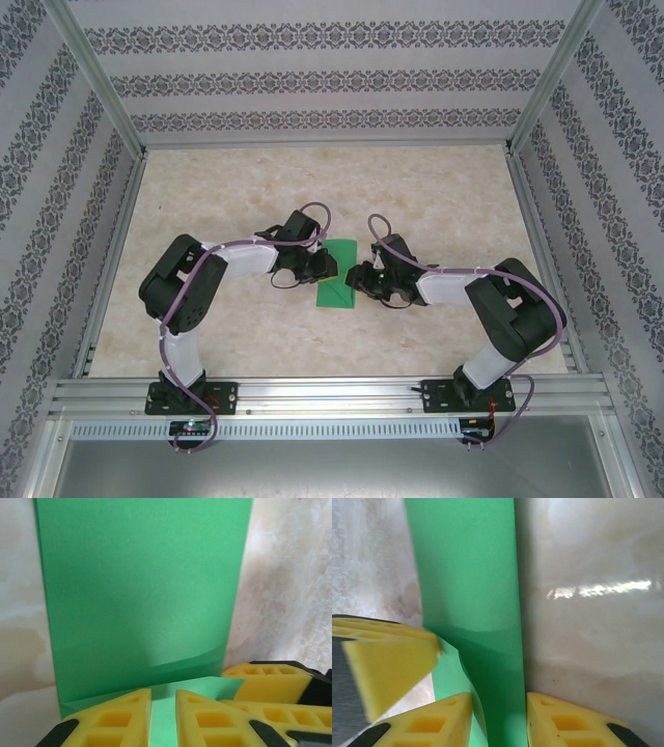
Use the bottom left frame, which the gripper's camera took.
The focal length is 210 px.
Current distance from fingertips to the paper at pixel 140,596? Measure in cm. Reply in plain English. Close to 4.8 cm.
